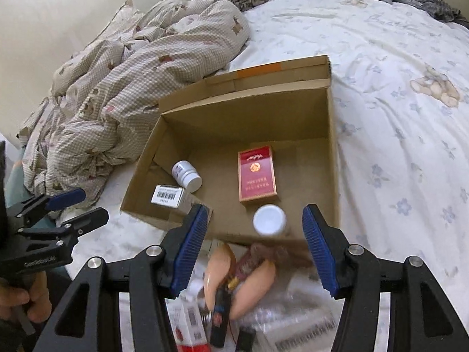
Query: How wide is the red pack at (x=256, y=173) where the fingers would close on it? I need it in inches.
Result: 2.1 in or so.
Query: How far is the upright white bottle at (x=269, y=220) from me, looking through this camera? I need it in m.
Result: It's 0.234 m away.
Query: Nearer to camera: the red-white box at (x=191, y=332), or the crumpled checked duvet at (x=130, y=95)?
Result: The nearer one is the red-white box.
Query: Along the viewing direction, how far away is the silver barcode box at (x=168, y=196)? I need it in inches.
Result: It's roughly 10.6 in from the lens.
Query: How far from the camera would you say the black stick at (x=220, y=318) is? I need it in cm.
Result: Looks like 17.8 cm.
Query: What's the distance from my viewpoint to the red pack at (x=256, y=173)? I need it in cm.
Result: It's 30.4 cm away.
